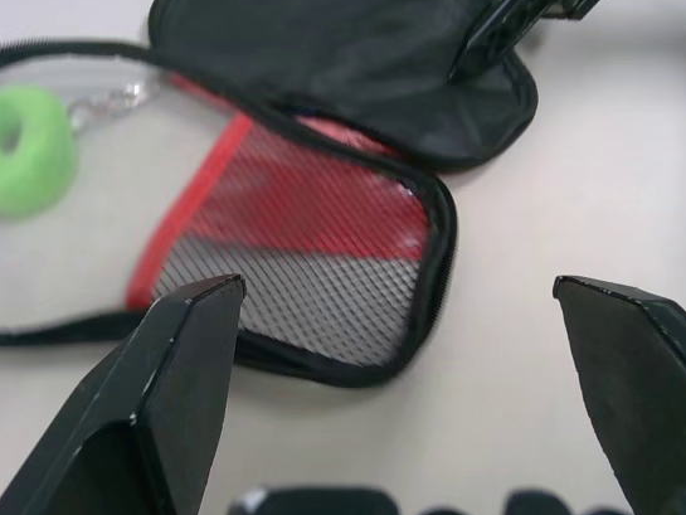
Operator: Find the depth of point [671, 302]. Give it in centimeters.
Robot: 7 cm
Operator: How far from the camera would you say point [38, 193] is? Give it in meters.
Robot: 0.24 m
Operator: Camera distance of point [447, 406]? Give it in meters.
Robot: 0.17 m
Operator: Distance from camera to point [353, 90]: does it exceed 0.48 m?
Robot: no
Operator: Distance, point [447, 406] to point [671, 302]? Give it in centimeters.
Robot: 11 cm
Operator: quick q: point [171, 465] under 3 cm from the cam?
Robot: no
